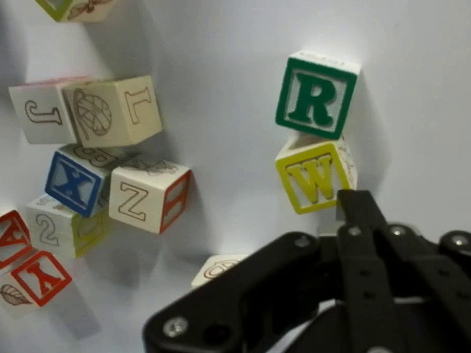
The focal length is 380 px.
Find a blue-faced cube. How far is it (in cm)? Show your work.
Location: (83, 166)
Opposite edges: (53, 157), (109, 187)
Apparent span = sqrt((109 - 53)^2 + (187 - 157)^2) = 64 px
Real span: about 3.3 cm
Depth = focal length * real span / apparent span = 380 * 3.3 / 64 = 19.6 cm
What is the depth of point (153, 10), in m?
0.20
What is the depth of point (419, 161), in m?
0.20
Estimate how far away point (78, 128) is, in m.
0.20
